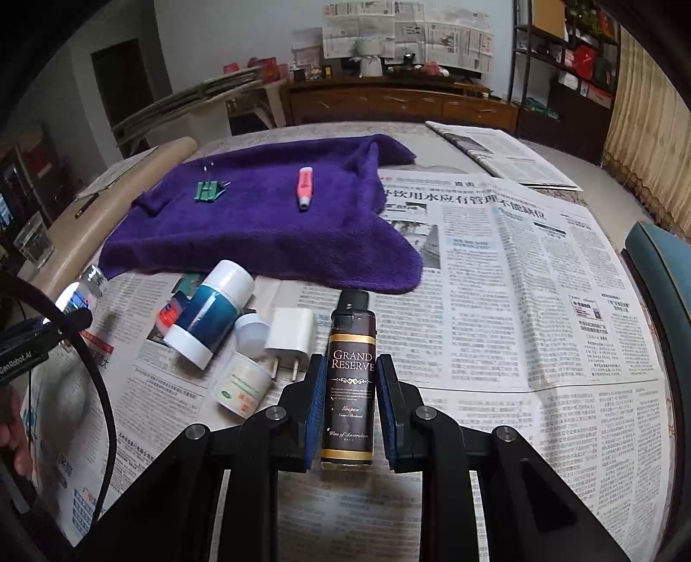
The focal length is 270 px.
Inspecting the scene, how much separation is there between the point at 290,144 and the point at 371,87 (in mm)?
1765

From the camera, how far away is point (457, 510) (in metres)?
0.039

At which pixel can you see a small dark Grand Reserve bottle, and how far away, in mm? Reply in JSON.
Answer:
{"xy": [351, 385], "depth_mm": 114}

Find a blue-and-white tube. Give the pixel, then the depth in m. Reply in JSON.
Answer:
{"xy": [212, 316], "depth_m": 0.156}

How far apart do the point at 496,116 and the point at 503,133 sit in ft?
5.221

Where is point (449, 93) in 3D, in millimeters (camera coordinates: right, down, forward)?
(720, -1458, 1418)

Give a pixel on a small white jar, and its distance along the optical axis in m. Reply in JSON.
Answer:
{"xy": [244, 385], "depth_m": 0.130}

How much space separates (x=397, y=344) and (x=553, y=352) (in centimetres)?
11.3

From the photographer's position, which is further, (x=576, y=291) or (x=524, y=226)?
(x=524, y=226)

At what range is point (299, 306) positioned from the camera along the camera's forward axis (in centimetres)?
19.0

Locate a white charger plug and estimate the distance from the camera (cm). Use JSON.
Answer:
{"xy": [290, 333], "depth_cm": 14.8}

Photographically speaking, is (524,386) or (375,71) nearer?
(524,386)

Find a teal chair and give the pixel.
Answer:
(661, 277)

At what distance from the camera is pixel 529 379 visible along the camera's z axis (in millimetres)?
139

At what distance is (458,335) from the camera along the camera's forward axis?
166mm

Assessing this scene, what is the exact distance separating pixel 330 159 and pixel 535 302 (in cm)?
29.0

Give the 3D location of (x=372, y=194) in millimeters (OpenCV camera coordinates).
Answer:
(19, -87, 217)

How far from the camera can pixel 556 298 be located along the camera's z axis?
0.172m

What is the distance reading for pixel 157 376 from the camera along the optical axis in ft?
0.518

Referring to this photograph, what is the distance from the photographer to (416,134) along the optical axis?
1.339 feet

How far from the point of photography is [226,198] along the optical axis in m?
0.296

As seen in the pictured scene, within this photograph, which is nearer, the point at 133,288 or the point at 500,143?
the point at 133,288

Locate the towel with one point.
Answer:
(259, 229)
